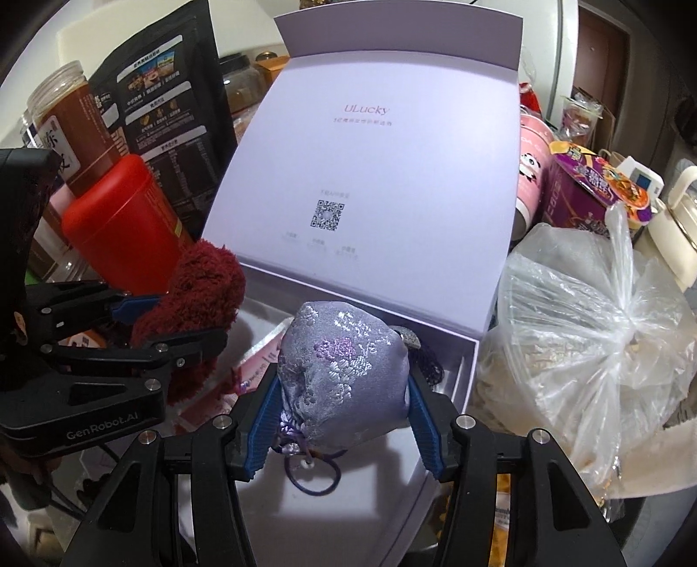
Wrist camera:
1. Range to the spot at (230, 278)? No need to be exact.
Approx. 15 cm
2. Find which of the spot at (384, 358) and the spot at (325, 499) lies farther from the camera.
The spot at (325, 499)
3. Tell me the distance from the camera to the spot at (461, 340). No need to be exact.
Approx. 13 cm
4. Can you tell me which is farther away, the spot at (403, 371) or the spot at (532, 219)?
The spot at (532, 219)
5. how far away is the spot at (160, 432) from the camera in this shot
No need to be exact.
Approx. 17 cm
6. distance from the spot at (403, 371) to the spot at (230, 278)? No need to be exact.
Approx. 11 cm
